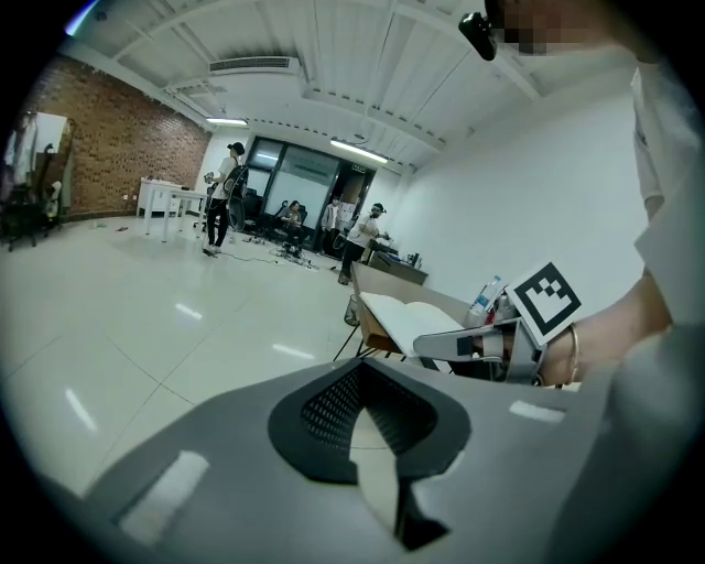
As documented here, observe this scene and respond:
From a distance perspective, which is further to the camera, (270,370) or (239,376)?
(270,370)

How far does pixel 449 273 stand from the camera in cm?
147.3

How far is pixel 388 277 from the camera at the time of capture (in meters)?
0.766

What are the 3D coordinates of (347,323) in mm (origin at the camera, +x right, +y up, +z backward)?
(-88, -441, -1689)

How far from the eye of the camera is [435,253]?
1.784m

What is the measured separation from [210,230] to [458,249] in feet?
9.686

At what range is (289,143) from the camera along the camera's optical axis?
3.322 metres

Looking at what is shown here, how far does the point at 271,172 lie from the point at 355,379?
15.825 ft

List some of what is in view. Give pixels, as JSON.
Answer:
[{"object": "notebook", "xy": [412, 321]}]

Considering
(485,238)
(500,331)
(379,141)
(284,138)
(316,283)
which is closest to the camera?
(500,331)

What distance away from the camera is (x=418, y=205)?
2.588m

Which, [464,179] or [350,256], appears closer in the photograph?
[464,179]

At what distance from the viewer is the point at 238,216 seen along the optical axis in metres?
1.812

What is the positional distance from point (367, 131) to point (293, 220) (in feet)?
7.882

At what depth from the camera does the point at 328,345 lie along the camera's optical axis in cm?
128.6

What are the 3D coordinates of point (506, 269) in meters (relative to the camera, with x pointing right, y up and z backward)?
(1.027, 0.079, -0.911)

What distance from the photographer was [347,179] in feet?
12.172

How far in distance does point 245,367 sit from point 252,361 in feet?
0.203
